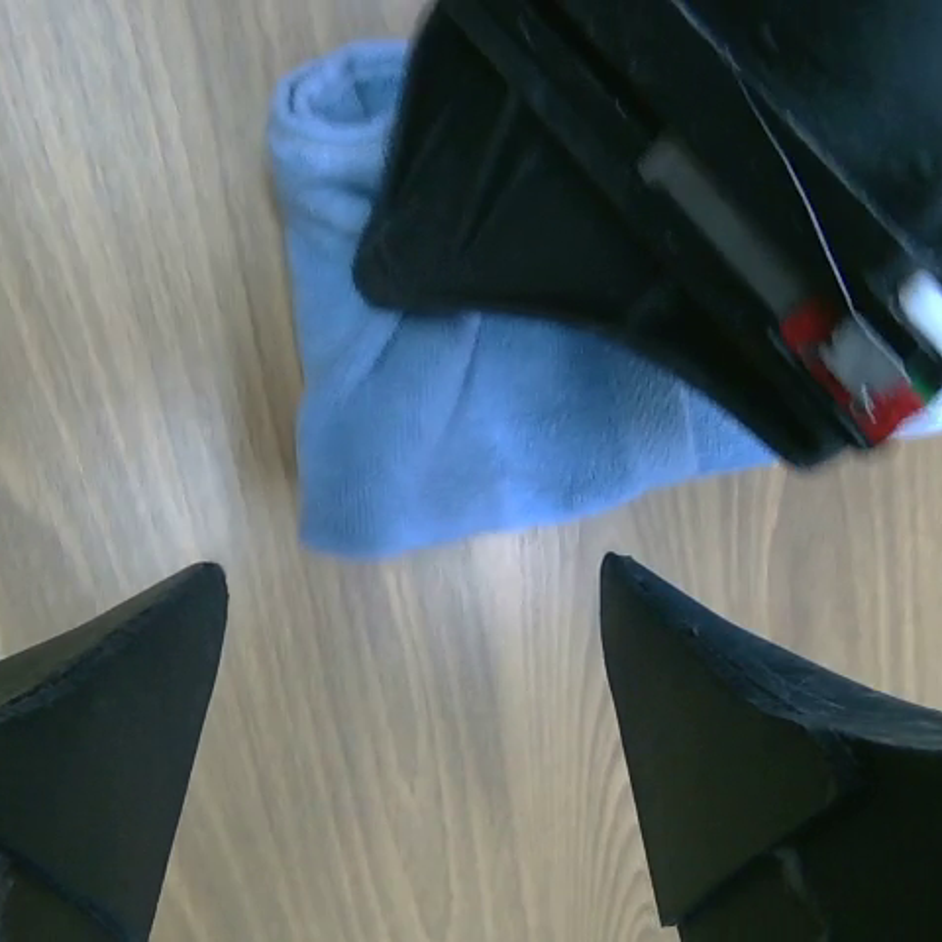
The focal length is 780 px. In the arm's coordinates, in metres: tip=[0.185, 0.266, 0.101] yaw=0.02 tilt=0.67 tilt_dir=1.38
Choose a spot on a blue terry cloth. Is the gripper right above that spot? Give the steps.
Blue terry cloth: at (458, 426)
Spot straight below the gripper: (390, 521)
Gap right in the picture ~ 0.019 m
Gap up in the picture ~ 0.020 m
Picture right, in the arm's axes = (cos(yaw), sin(yaw)) = (cos(0.02), sin(0.02)) = (1.000, 0.020)
Picture up, in the arm's axes = (-sin(yaw), cos(yaw)) = (-0.020, 1.000)
Move = gap right * picture right + gap up * picture up = 0.019 * (1.000, 0.020) + 0.020 * (-0.020, 1.000) = (0.019, 0.020) m
Goal = tip + move = (0.185, 0.266) + (0.019, 0.020) = (0.204, 0.286) m
Length of the move = sqrt(0.019**2 + 0.020**2) = 0.028 m
Lined up (within 0.02 m)? 0.028 >= 0.02, so no
